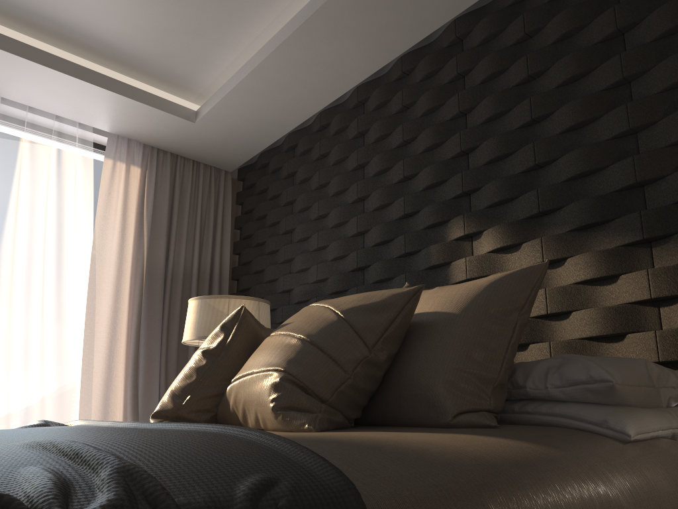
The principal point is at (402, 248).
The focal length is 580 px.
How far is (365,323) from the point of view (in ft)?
5.30

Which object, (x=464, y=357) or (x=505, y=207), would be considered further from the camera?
(x=505, y=207)

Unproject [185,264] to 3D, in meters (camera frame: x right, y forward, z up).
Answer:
(-1.60, 4.28, -0.11)

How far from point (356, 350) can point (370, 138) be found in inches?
75.6

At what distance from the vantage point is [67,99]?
11.6ft

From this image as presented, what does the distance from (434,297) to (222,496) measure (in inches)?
44.1

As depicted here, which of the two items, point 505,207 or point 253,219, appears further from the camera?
point 253,219

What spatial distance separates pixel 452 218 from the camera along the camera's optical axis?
266 centimetres

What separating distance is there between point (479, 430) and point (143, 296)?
10.3 ft

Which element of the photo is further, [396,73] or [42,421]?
[396,73]

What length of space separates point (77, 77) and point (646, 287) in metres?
3.20

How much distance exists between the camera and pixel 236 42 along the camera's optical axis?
3.31 m

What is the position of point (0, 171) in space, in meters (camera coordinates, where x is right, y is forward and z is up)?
(-2.40, 3.48, 0.46)

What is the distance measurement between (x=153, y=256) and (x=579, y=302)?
3077 millimetres

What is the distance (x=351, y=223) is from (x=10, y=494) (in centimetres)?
272

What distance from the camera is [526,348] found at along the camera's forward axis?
2.24m

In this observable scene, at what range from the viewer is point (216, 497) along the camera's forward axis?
69 centimetres

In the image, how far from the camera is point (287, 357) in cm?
156

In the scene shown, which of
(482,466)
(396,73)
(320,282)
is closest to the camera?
(482,466)

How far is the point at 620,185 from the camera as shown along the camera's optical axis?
6.66 ft

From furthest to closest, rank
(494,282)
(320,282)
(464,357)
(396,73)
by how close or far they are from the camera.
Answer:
(320,282)
(396,73)
(494,282)
(464,357)

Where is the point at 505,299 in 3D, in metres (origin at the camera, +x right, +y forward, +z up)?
(0.29, 1.67, -0.14)

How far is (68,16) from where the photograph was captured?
307cm
